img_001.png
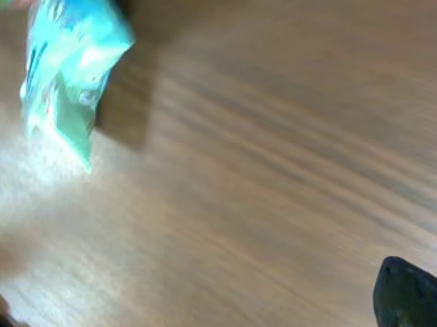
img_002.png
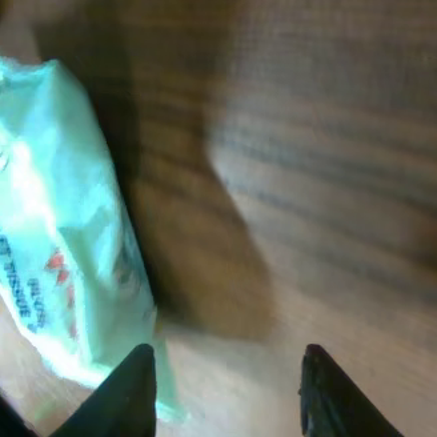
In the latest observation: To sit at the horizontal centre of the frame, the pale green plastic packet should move right.
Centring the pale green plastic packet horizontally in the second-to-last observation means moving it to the right.
